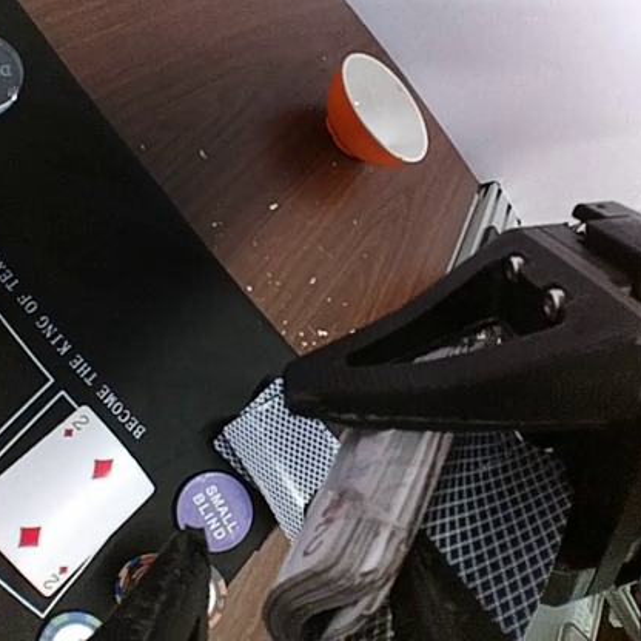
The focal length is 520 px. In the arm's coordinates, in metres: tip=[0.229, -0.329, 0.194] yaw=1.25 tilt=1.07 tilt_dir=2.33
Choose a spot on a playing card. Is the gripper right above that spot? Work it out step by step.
Playing card: pixel (57, 503)
Spot straight below the gripper: (62, 518)
Error right in the image: about -0.003 m
Error up in the image: about 0.007 m
Image right, in the arm's axes = (cos(yaw), sin(yaw)) = (cos(1.25), sin(1.25)) = (0.315, 0.949)
Image up, in the arm's axes = (-sin(yaw), cos(yaw)) = (-0.949, 0.315)
Move = error right * image right + error up * image up = -0.003 * (0.315, 0.949) + 0.007 * (-0.949, 0.315) = (-0.008, -0.001) m
Goal = tip + move = (0.229, -0.329) + (-0.008, -0.001) = (0.221, -0.330) m
Distance to move = sqrt((-0.008)^2 + (-0.001)^2) = 0.008 m
Lined up (within 0.02 m)? 0.008 < 0.02, so yes
